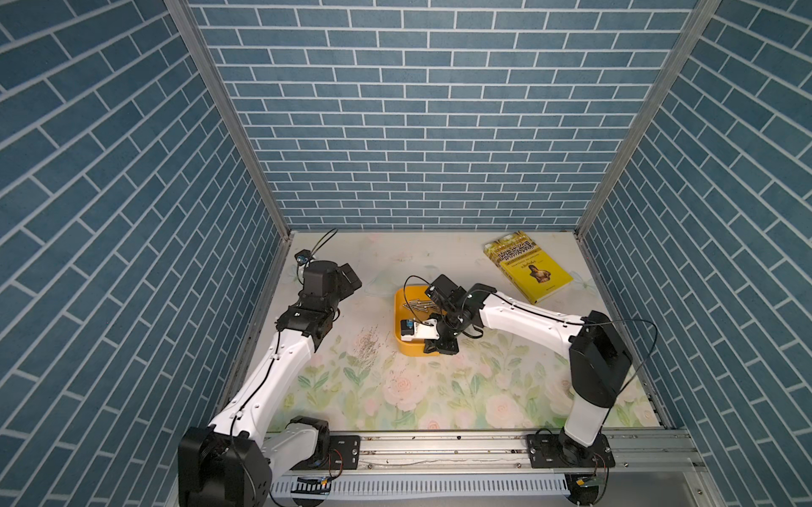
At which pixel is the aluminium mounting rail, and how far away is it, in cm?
(448, 451), 76.6 cm
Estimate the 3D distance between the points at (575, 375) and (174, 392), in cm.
84.4
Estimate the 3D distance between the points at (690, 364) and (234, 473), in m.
0.977
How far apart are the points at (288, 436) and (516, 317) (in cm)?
47.2
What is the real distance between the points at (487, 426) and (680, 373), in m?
0.516
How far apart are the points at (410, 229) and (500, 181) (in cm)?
39.9
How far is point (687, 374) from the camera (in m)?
0.785
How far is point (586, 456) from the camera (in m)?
0.645
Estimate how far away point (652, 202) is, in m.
0.901
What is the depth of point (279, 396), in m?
0.475
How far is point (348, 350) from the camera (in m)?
0.921
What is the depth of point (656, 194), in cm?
88.3
